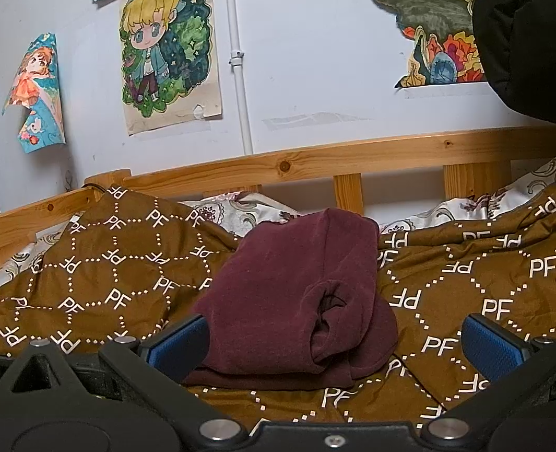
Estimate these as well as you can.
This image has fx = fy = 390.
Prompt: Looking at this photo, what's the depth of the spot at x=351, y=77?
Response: 68 centimetres

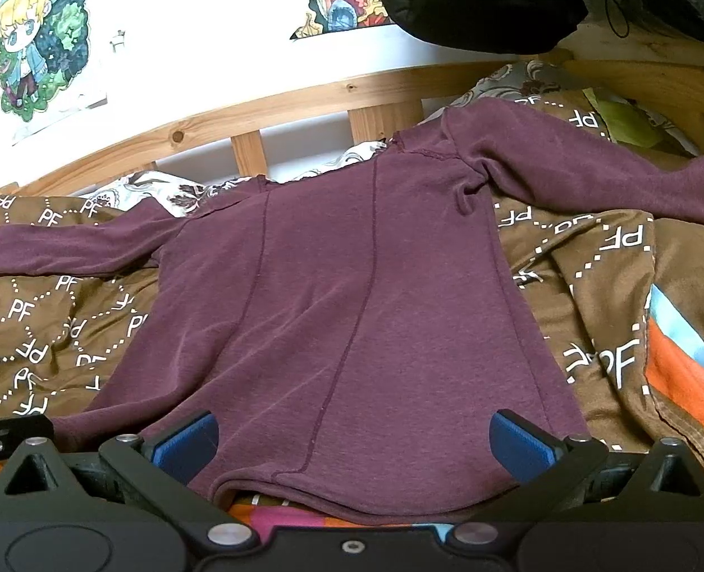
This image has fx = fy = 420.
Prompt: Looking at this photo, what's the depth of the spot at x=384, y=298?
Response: 33 centimetres

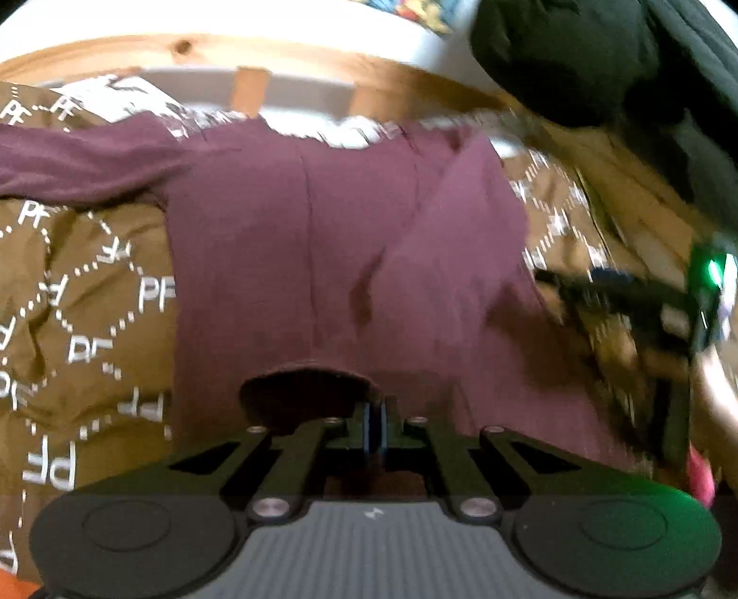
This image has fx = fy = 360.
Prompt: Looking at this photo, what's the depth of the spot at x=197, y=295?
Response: 23 centimetres

